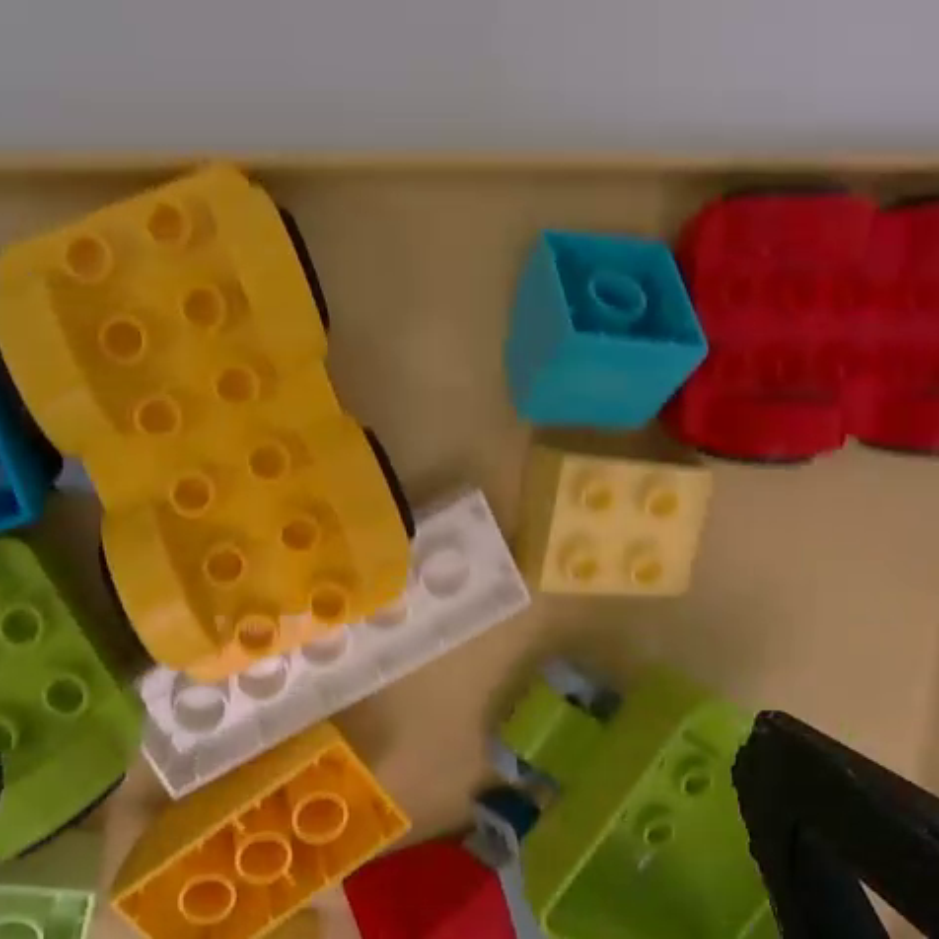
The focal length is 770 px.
Q: For a vector drawn from the green block located at (659,811) to the orange block located at (259,837) in image coordinates, does its horizontal component point left or right?
A: Left
Q: Trimming a strip off just one side edge, which side, left or right, would you crop to cut out the white block located at (472,563) but keep the green block located at (659,811)?
A: Left
Q: Would a block dropped immediately to the image-right of the pale yellow block located at (616,521) crowd the space between the pale yellow block located at (616,521) and the white block located at (472,563)?
A: No
Q: Compared with the spot now at the image centre, does the orange block located at (259,837) slip out of the picture later or earlier when the camera turns right?
A: Earlier
Q: A stop to keep the pale yellow block located at (616,521) from being shoved away by the gripper should go on which side of the pale yellow block located at (616,521), right or left, in the camera's view?
A: Right
